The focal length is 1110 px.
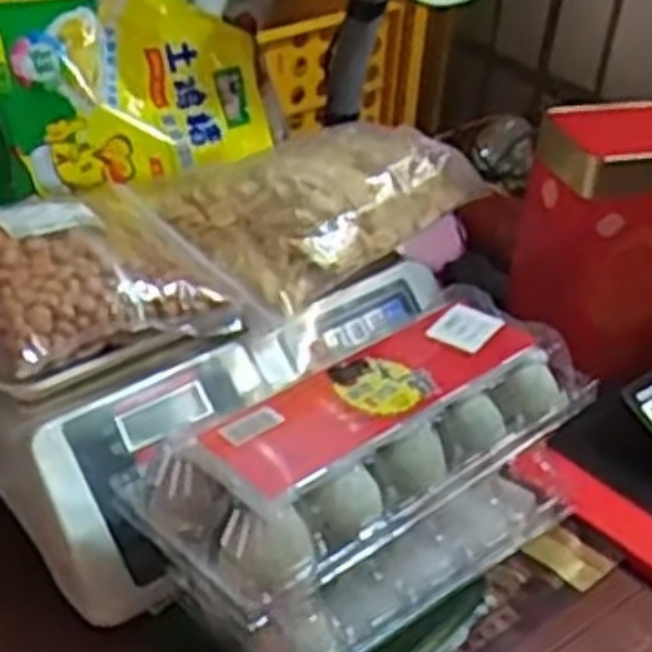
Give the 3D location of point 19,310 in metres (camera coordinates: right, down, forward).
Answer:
(-0.153, -0.008, 0.545)

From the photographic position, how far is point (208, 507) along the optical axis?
488 millimetres

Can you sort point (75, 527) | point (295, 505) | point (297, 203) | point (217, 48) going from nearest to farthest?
point (295, 505), point (75, 527), point (297, 203), point (217, 48)

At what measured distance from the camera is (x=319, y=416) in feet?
1.68

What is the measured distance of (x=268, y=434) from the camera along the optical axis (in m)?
0.51

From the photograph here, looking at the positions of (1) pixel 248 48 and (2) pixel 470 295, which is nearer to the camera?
(2) pixel 470 295

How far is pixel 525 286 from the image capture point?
0.70 metres

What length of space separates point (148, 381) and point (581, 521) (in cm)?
24.9

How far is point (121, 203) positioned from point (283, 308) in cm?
12.8

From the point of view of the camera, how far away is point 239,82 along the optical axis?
709mm

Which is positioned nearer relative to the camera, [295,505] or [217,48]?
[295,505]

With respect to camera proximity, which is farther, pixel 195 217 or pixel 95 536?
pixel 195 217

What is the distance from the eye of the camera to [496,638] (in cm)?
56.4

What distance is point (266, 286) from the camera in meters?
0.61

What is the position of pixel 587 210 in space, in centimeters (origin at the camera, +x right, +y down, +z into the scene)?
(15.1, -6.7, 65.0)

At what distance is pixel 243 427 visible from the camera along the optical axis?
50.5 cm

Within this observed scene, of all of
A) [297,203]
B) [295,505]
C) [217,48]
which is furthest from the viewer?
[217,48]

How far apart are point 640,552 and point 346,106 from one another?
0.39 m

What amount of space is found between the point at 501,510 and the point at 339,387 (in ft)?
0.40

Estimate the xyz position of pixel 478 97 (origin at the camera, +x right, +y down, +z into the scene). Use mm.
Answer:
(140, -211, 1028)

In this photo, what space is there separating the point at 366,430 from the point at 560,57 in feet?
1.79

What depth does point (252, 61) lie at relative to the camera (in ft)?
2.34

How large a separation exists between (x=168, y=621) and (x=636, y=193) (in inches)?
13.86
